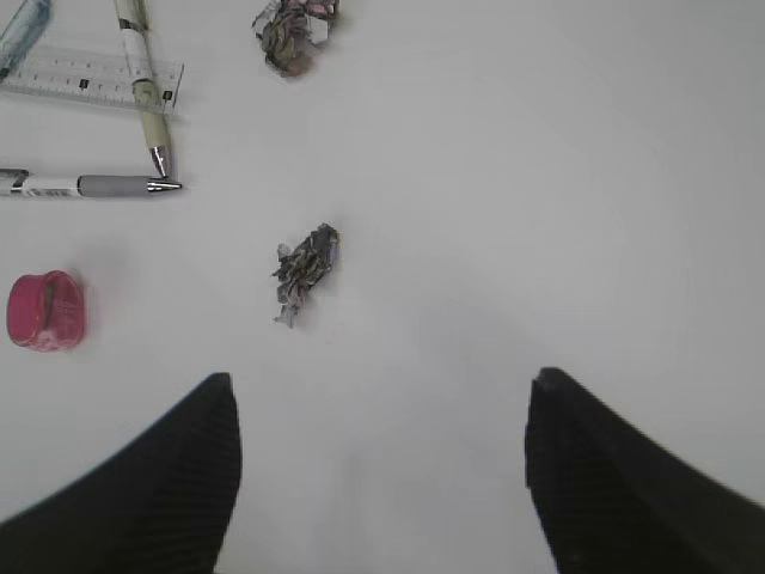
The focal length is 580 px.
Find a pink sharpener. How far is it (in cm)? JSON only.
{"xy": [46, 304], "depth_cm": 29.5}
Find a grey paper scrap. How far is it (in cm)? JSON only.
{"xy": [312, 260], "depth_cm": 29.8}
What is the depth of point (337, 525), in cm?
29.1
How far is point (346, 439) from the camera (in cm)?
29.6
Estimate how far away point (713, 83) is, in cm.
29.7
